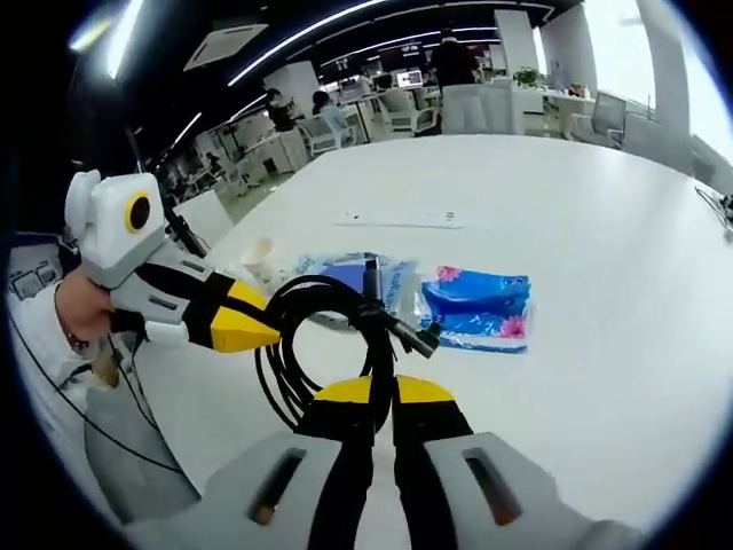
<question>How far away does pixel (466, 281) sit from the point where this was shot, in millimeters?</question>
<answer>299</answer>
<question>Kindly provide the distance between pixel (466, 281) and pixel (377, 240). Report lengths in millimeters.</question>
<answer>187</answer>
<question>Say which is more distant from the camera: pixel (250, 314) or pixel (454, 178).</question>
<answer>pixel (454, 178)</answer>
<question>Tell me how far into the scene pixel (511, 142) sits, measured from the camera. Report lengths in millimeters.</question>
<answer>642</answer>
